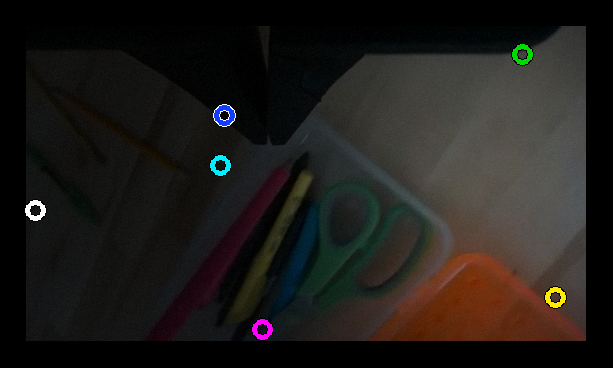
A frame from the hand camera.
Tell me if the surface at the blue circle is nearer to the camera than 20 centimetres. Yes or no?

Yes.

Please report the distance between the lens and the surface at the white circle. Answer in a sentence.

The estimated depth of the surface at the white circle from the camera is 39.5 centimetres.

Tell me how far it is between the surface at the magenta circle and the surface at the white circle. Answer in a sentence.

Measured in 3D, the distance from the surface at the magenta circle to the surface at the white circle is 30.0 centimetres.

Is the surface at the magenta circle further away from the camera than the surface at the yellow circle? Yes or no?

Yes.

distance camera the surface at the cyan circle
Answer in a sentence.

The depth of the surface at the cyan circle is 29.9 centimetres.

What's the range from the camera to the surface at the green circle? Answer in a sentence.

The camera is separated from the surface at the green circle by 21.5 centimetres.

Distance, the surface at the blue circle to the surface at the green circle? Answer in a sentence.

Going straight from the surface at the blue circle to the surface at the green circle covers 20.3 centimetres.

